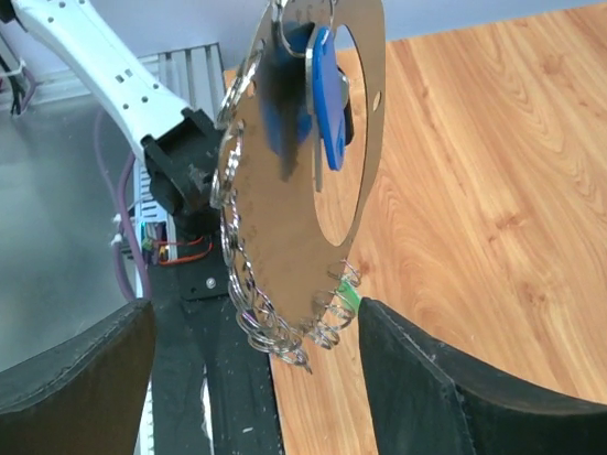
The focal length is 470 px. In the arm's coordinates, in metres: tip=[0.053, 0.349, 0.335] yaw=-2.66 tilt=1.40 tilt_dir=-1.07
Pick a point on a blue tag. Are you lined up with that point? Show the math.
Blue tag: at (325, 82)
Spot straight below the gripper: (283, 451)
Gap right in the image ≈ 0.029 m
Gap up in the image ≈ 0.044 m
Image right, in the arm's axes = (cos(yaw), sin(yaw)) = (cos(-2.66), sin(-2.66)) = (-0.886, -0.463)
Image up, in the arm's axes = (-sin(yaw), cos(yaw)) = (0.463, -0.886)
Move = gap right × image right + gap up × image up = 0.029 × (-0.886, -0.463) + 0.044 × (0.463, -0.886) = (-0.005, -0.052) m
New position = tip + move = (0.053, 0.349) + (-0.005, -0.052) = (0.048, 0.297) m
Distance to move = √((-0.005)² + (-0.052)²) = 0.052 m
Lined up (within 0.02 m)? 0.052 ≥ 0.02, so no
